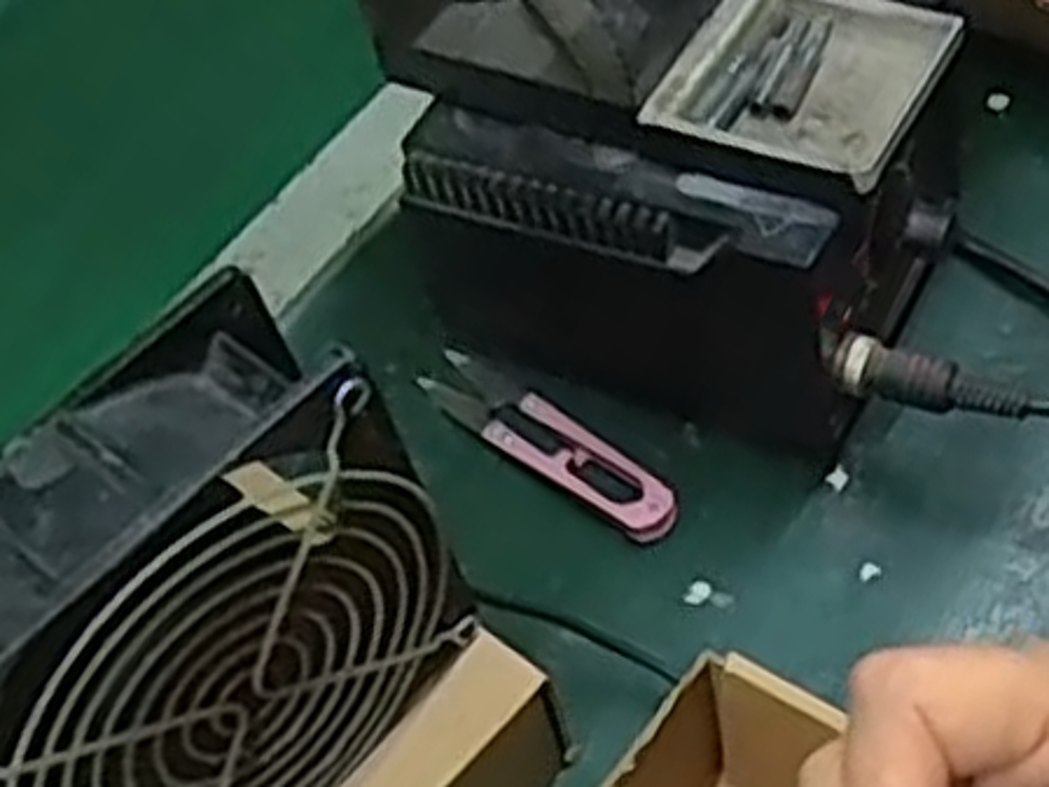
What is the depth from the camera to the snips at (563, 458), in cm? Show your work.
Edges: (420, 377), (663, 539)
True span across the view ≈ 9.4 cm
Span in the image = √((663 - 420)² + (539 - 377)²) = 292 px
Focal length ≈ 1550 px
Distance from the camera = focal length · true span / span in the image = 1550 · 9.4 / 292 = 49.9 cm
